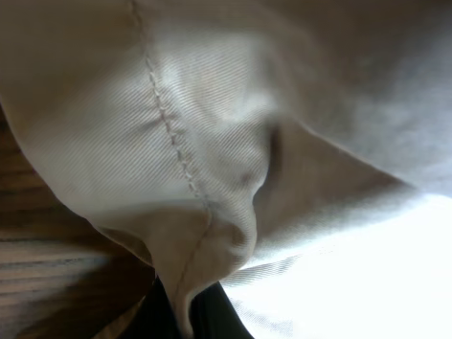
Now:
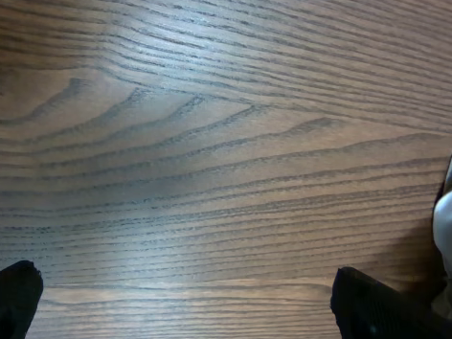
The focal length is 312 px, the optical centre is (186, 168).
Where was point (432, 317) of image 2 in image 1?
on the gripper
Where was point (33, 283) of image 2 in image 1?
on the gripper
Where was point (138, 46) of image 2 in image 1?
out of view
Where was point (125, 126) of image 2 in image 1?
out of view
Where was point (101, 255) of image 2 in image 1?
out of view
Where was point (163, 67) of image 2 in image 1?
out of view
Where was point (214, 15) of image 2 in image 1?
out of view
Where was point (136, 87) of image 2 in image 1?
out of view
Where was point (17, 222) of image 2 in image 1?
out of view
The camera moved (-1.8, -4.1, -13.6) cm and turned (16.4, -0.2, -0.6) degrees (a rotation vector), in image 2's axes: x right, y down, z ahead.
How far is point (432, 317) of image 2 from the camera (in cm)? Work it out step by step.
Same point in image 1: it moves with the camera, so can't triangulate
Depth: about 6.3 cm
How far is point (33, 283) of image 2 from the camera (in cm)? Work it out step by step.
Same point in image 1: it moves with the camera, so can't triangulate
Depth: about 9.4 cm
